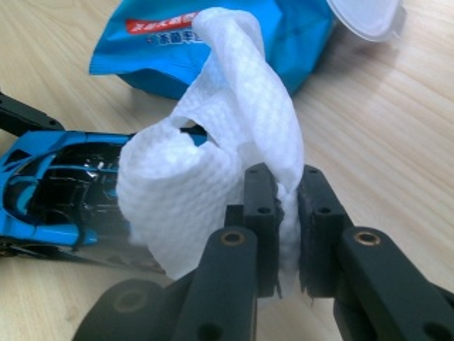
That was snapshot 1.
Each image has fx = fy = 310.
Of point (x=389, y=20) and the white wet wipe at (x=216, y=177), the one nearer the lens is the white wet wipe at (x=216, y=177).
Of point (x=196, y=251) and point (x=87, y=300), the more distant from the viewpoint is point (x=87, y=300).
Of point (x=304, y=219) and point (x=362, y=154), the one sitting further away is point (x=362, y=154).
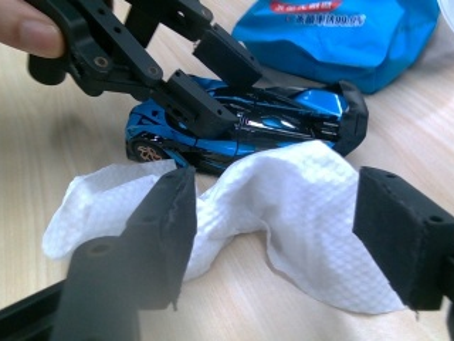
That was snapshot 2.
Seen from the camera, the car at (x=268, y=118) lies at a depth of 0.170 m.
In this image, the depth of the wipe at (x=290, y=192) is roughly 0.124 m.
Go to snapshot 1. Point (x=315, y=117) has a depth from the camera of 0.176 m.
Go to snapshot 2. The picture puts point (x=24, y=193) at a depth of 0.206 m.
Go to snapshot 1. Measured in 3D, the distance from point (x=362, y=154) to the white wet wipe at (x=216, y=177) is 0.094 m.
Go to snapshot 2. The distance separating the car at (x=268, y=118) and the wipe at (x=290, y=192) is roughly 0.059 m.
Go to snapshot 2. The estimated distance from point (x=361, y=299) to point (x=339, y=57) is 0.148 m.
